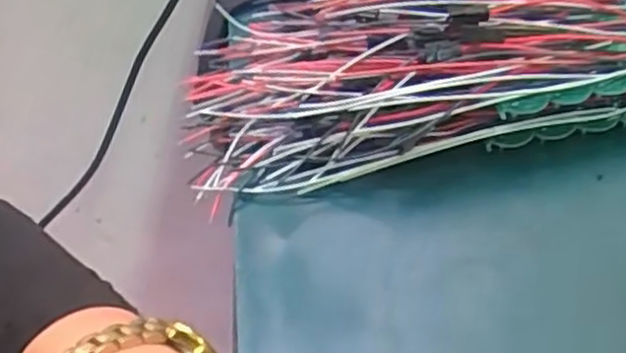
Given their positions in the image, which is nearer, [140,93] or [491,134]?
[491,134]

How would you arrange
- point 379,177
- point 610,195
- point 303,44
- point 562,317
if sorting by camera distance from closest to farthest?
point 562,317
point 610,195
point 379,177
point 303,44

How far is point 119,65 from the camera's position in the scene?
1.962ft

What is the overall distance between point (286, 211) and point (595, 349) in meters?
0.140

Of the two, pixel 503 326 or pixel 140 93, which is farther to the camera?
pixel 140 93

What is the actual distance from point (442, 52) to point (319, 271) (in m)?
0.102

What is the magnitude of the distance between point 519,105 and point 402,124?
0.159 ft

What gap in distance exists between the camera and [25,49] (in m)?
0.580

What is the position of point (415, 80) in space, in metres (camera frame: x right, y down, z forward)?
(0.042, -0.039, 0.298)

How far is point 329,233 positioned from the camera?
30.8 cm

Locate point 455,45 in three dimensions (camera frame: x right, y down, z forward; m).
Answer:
(0.059, -0.054, 0.299)

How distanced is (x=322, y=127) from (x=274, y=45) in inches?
2.69

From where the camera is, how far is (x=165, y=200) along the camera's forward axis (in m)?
0.716

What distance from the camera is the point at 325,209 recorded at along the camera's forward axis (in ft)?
1.045

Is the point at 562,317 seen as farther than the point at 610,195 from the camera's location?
No

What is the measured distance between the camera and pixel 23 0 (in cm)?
56.8

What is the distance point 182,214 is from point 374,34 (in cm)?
43.0

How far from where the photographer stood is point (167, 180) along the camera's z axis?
0.699 meters

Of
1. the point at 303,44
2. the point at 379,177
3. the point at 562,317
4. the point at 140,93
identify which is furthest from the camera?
the point at 140,93

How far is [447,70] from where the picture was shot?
29.5 cm

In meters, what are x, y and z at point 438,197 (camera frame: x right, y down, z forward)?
(0.053, 0.009, 0.306)

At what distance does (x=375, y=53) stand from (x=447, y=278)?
10.7cm

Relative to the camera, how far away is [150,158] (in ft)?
2.261
